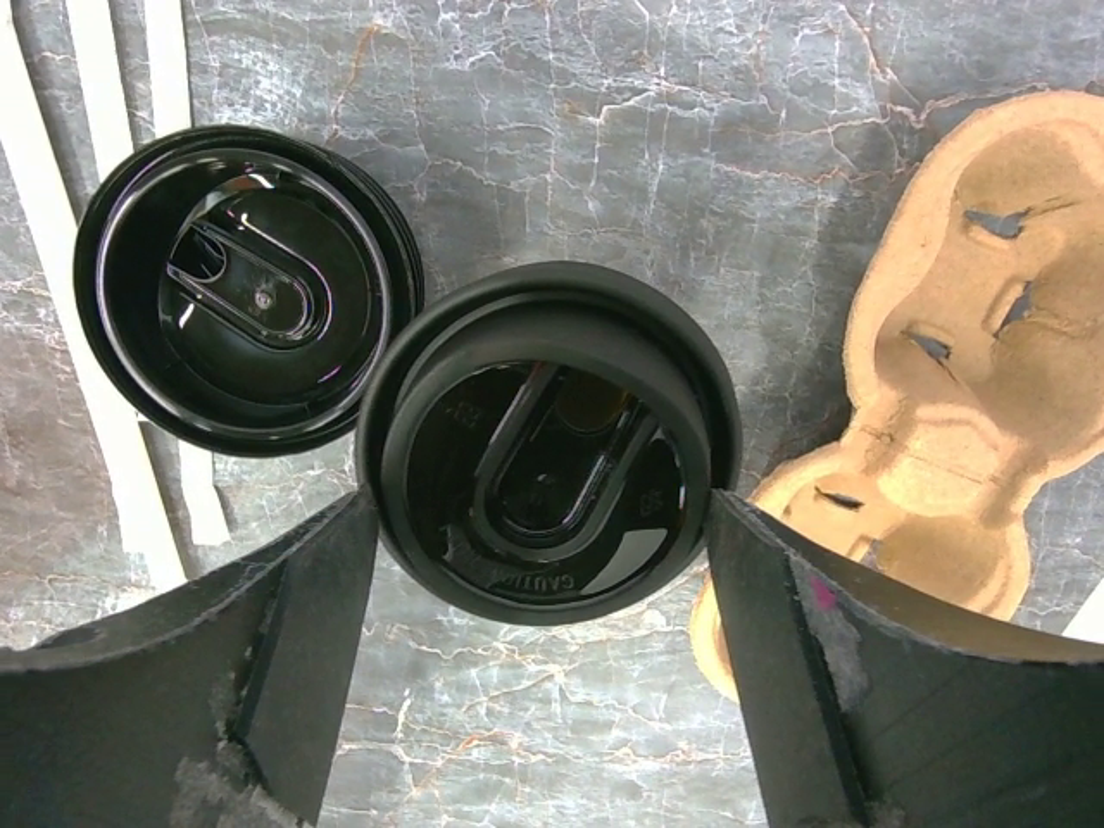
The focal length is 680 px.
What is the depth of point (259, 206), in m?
0.190
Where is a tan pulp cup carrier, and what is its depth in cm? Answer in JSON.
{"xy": [975, 326], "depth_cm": 24.2}
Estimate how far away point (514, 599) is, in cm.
15.5
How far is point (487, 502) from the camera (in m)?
0.149
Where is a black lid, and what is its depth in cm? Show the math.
Location: (247, 271)
Edge pixels: (157, 424), (317, 148)
Size in the image = √((317 - 157)² + (424 - 148)²) = 319 px
Actual size ≈ 9.0 cm
Distance = focal length × actual size / size in the image = 680 × 9.0 / 319 = 19.2 cm
